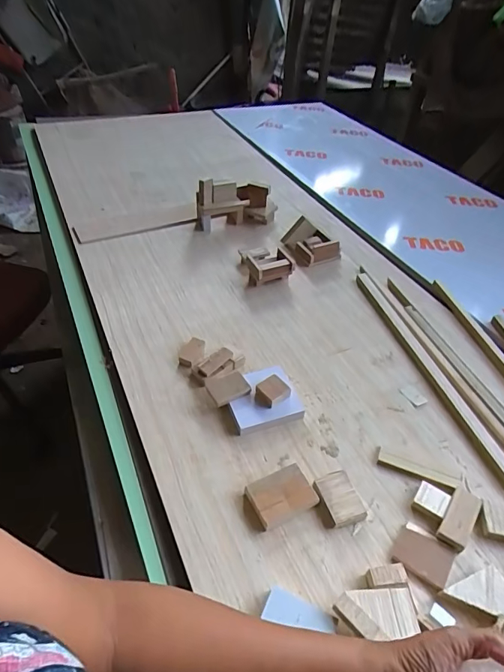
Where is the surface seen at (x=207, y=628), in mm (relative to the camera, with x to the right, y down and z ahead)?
(-32, 210, 308)

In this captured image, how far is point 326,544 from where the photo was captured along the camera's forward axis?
54.6 cm

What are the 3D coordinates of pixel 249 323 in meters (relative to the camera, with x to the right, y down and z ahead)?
(-0.005, -0.024, 0.838)

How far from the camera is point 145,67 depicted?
7.974ft

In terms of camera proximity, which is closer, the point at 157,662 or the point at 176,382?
the point at 157,662

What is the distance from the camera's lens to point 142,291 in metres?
0.882

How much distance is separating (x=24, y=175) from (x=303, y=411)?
2.103 m

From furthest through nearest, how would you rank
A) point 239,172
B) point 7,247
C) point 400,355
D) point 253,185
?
point 7,247, point 239,172, point 253,185, point 400,355

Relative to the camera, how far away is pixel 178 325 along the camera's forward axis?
0.812 metres

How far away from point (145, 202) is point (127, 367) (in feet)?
2.133

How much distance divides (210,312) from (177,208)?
39.9cm

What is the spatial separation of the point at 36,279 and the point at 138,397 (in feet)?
3.663

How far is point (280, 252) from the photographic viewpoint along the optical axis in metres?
0.965

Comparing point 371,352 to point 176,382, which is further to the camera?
point 371,352

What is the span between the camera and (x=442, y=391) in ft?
2.450

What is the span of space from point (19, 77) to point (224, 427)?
6.479ft

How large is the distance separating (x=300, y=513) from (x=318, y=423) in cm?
15.6

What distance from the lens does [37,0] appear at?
1740 mm

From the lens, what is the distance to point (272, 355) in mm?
780

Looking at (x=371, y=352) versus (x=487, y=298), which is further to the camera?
(x=487, y=298)

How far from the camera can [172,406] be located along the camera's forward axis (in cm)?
68.9

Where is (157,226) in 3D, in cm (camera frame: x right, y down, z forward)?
(-23.6, -27.1, 106.8)

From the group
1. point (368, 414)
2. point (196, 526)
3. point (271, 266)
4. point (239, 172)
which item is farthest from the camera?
point (239, 172)
